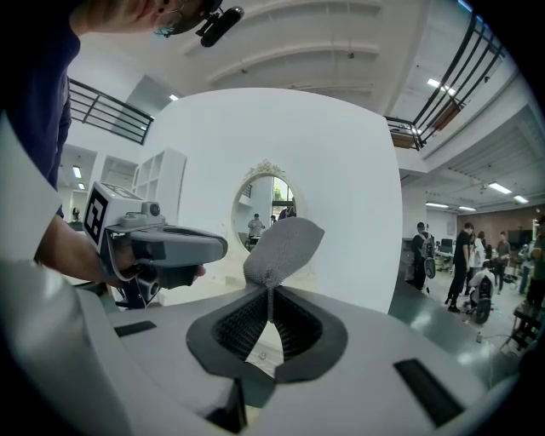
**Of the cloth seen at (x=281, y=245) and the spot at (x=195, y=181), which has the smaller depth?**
the cloth seen at (x=281, y=245)

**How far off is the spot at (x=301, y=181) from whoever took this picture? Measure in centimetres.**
79.8 centimetres

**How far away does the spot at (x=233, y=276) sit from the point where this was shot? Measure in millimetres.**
816 millimetres

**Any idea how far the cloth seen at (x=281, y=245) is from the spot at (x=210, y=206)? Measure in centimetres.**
105.4 centimetres

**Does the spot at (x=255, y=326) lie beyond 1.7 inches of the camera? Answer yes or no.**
yes

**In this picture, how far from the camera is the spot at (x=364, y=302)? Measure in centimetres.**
62.9 centimetres

